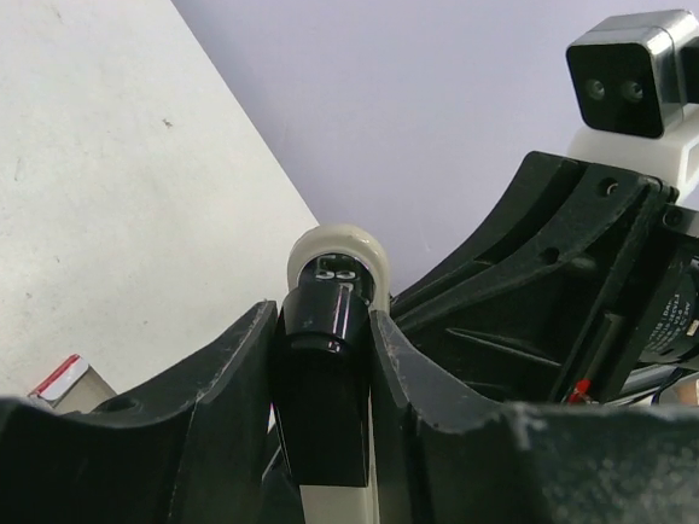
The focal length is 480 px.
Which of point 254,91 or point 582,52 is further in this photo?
point 254,91

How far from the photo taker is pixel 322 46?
662 mm

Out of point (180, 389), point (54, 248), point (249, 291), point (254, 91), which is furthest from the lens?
point (254, 91)

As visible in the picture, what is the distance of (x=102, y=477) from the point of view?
30 mm

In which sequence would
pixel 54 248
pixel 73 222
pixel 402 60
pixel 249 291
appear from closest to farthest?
pixel 54 248 < pixel 73 222 < pixel 249 291 < pixel 402 60

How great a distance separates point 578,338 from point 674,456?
15.9cm

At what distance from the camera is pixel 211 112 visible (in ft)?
1.992

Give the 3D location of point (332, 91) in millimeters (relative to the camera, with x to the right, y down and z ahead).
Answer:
(-24, -245, 680)

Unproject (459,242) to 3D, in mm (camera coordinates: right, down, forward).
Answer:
(163, -30, 712)

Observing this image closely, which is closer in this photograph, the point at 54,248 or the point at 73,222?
the point at 54,248

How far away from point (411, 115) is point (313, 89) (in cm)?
14.7

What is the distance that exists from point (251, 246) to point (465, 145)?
1.082 feet

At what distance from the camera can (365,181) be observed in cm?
71.6

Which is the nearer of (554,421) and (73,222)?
(554,421)

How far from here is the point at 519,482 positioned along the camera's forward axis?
0.032m

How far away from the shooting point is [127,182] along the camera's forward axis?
17.02 inches

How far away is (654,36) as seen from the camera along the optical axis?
6.56 inches

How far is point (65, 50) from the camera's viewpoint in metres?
0.444

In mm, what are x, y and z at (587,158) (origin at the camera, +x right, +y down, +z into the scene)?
(106, -46, 212)

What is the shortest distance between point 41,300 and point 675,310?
0.365 m

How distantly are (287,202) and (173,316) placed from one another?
0.977 ft

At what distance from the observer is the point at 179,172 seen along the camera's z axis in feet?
1.640

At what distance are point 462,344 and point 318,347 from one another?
91mm
